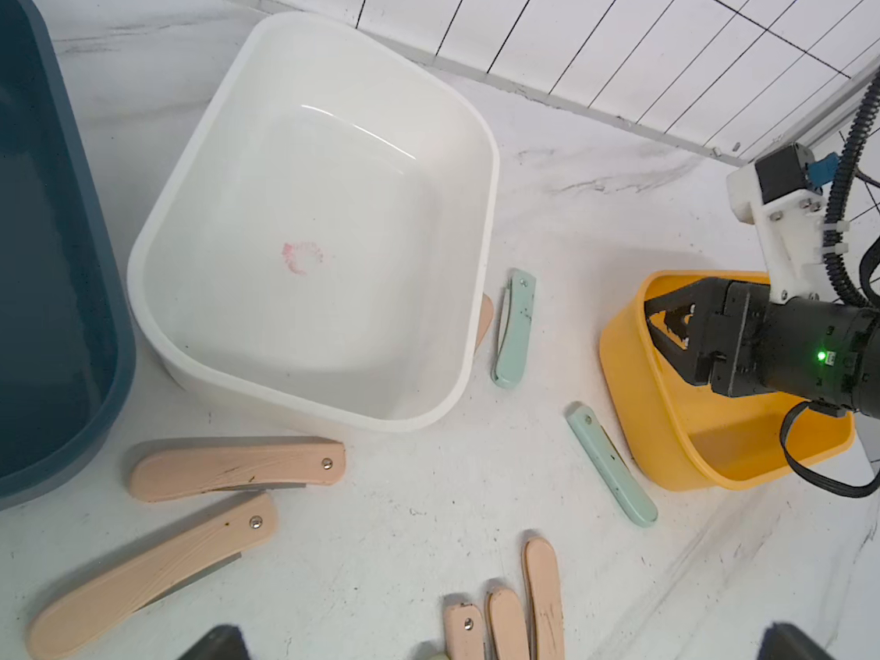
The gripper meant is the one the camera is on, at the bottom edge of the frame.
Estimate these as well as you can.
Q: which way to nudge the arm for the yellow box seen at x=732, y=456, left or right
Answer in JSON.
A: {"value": "right"}
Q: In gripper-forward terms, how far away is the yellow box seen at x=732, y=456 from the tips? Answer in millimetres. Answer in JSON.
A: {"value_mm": 313}
